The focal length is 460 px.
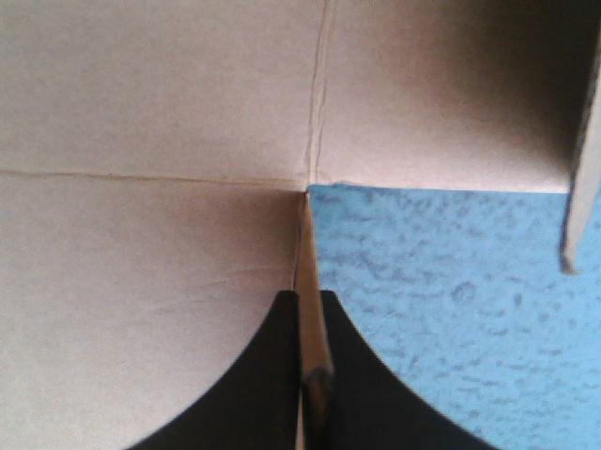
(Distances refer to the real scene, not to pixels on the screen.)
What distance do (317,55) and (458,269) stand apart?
91mm

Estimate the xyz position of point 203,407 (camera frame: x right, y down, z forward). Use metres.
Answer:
(-0.014, 0.031, 0.070)

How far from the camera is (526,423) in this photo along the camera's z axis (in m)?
0.204

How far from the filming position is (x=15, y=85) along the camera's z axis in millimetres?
122

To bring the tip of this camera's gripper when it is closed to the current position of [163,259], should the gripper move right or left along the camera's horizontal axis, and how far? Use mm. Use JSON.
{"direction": "left", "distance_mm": 44}

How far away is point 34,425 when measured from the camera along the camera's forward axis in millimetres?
155

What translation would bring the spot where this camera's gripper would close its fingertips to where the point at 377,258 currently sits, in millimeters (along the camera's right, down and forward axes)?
(26, -13, 37)

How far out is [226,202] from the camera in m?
0.143

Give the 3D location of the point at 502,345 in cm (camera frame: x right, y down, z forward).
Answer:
(8.0, 5.6, 18.5)

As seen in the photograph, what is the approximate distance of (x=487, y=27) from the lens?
0.142 metres

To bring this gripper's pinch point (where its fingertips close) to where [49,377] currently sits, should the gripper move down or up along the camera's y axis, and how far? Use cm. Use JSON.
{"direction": "down", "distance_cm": 2.4}

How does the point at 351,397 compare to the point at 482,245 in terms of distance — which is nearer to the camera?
the point at 351,397

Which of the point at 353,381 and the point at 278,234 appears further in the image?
the point at 278,234

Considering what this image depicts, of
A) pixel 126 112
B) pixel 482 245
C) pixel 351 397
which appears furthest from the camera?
pixel 482 245

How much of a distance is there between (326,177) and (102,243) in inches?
2.78

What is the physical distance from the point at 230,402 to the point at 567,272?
0.156 m

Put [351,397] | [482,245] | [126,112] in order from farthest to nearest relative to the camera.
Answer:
[482,245] > [126,112] > [351,397]

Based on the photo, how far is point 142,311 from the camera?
149 mm

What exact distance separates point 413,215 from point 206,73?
0.080 meters

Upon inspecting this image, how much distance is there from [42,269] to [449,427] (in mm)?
123

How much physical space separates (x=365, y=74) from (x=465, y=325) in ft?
0.337

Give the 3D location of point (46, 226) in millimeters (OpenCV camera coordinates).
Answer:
(-73, 7, 135)

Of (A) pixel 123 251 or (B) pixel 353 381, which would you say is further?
(A) pixel 123 251

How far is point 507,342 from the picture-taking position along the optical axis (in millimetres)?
185

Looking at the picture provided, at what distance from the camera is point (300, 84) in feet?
0.448

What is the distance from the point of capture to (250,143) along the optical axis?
0.456 ft

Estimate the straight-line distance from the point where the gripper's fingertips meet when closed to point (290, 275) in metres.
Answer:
0.034
